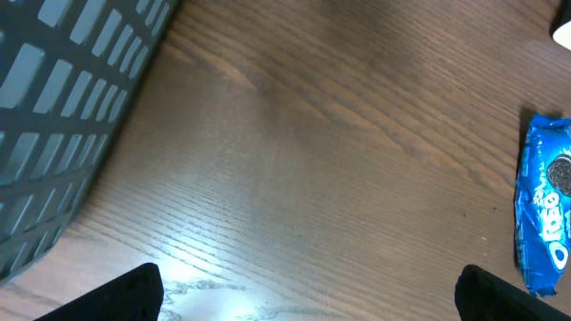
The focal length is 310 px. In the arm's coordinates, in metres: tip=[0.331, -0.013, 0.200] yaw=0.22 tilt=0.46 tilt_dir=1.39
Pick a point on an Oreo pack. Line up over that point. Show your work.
Oreo pack: at (543, 193)
Going straight down, the gripper lands at: (264, 200)
Error right in the image ≈ 0.299 m
Error up in the image ≈ 0.004 m
Image right, in the arm's axes = (cos(yaw), sin(yaw)) = (cos(0.22), sin(0.22)) = (0.976, 0.218)
Image up, in the arm's axes = (-sin(yaw), cos(yaw)) = (-0.218, 0.976)
Move = error right × image right + error up × image up = 0.299 × (0.976, 0.218) + 0.004 × (-0.218, 0.976) = (0.291, 0.069) m
New position = tip + move = (0.331, -0.013) + (0.291, 0.069) = (0.622, 0.056) m
Distance to move = √(0.291² + 0.069²) = 0.299 m
Already lined up (within 0.02 m)? 0.299 ≥ 0.02, so no
